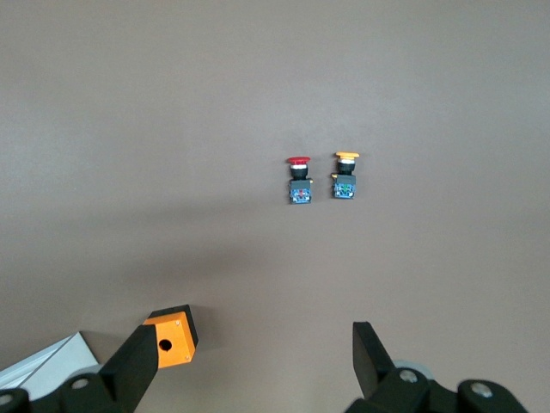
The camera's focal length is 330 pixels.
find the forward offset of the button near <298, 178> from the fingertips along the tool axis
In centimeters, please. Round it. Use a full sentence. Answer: The along-axis distance from the fingertips to the button near <298, 178> works out to 41 centimeters.
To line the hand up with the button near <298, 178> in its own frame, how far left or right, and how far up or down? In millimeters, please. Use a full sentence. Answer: To center the button near <298, 178> on the tool axis, the gripper moves 51 millimeters to the right and 62 millimeters up.
